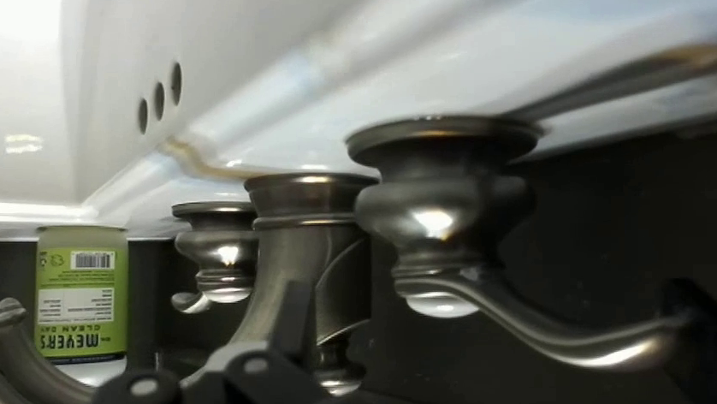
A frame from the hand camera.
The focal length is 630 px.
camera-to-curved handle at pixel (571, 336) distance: 0.165 m
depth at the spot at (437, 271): 0.195 m
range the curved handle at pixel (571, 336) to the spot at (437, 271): 0.046 m
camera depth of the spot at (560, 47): 0.132 m
